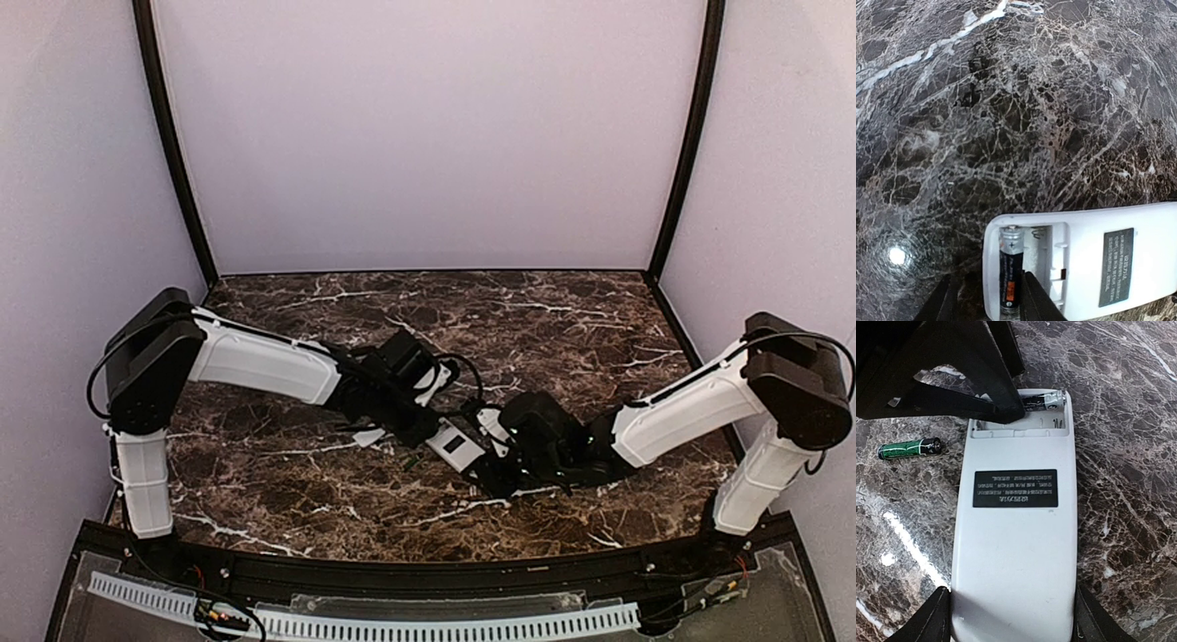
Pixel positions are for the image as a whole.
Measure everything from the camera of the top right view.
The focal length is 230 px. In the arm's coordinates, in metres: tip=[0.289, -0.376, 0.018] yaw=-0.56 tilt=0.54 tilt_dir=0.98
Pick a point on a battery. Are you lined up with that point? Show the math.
Battery: at (1010, 274)
Going straight down, the gripper lands at: (988, 282)
Gap right in the picture ≈ 0.008 m
Gap up in the picture ≈ 0.008 m
Picture right, in the arm's axes = (cos(yaw), sin(yaw)) = (cos(-0.56), sin(-0.56)) = (0.847, -0.531)
Picture up, in the arm's axes = (-sin(yaw), cos(yaw)) = (0.531, 0.847)
Move = gap right × picture right + gap up × picture up = 0.008 × (0.847, -0.531) + 0.008 × (0.531, 0.847) = (0.011, 0.003) m
Goal = tip + move = (0.289, -0.376) + (0.011, 0.003) = (0.300, -0.373) m
Distance to move = √(0.011² + 0.003²) = 0.011 m
Lined up (within 0.02 m)? 0.011 < 0.02, so yes
